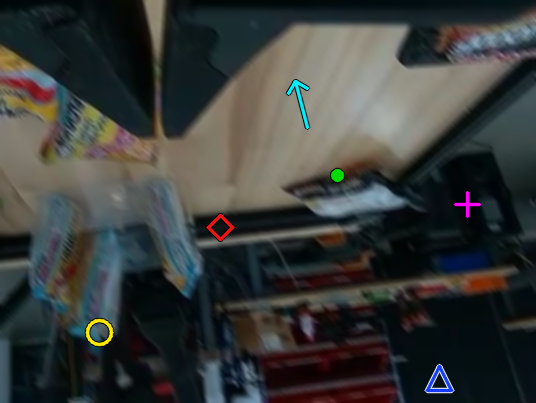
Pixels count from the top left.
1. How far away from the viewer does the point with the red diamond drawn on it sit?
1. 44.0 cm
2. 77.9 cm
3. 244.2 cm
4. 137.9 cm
2.
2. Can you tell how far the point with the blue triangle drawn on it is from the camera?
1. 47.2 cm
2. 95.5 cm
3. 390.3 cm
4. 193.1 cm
3.
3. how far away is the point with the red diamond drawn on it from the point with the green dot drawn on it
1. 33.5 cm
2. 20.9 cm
2.
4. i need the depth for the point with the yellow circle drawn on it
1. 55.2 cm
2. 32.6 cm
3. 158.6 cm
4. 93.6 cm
1.
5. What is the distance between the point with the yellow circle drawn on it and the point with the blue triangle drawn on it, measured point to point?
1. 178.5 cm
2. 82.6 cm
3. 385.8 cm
3.
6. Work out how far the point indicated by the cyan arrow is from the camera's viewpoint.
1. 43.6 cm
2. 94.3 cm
1.
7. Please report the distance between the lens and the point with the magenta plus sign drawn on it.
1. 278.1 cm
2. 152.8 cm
1.
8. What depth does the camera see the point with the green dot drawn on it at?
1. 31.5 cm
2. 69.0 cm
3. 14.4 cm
2.
